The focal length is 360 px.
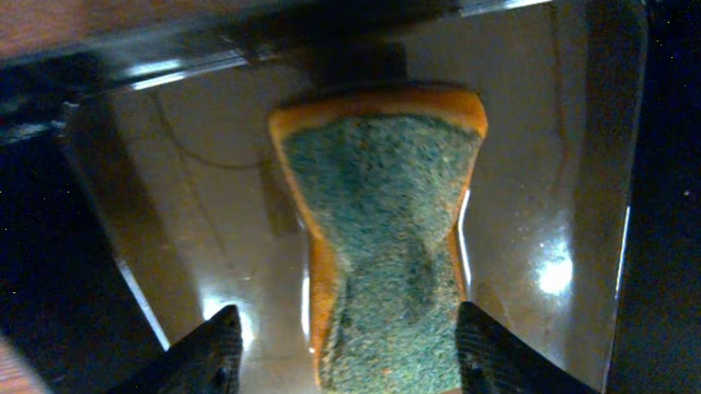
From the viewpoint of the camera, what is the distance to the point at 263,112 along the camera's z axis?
4.27 inches

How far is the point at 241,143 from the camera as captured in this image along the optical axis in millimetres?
112

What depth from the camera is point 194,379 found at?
6.8cm

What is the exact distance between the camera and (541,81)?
10.5cm

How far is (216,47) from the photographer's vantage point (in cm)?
10.1

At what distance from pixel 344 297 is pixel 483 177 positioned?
0.196 ft

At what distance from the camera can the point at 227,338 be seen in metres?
0.085

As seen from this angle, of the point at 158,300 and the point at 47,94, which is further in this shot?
the point at 158,300

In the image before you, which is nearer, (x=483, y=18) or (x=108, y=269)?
(x=483, y=18)

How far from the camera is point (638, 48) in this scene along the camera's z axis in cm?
10.1

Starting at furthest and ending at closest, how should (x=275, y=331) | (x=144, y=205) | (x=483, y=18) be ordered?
(x=275, y=331)
(x=144, y=205)
(x=483, y=18)

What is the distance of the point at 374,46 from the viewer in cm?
10.1

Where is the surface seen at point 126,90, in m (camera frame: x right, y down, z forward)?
(-0.067, -0.032, 0.105)

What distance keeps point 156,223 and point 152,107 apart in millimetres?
40

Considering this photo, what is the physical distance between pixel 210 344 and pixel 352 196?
0.051 metres

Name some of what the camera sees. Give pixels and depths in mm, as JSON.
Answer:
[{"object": "sponge", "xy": [382, 219], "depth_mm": 105}]

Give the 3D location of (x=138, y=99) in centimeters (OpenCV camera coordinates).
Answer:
(-6.4, -3.0, 10.6)

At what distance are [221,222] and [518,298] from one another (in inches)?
4.51
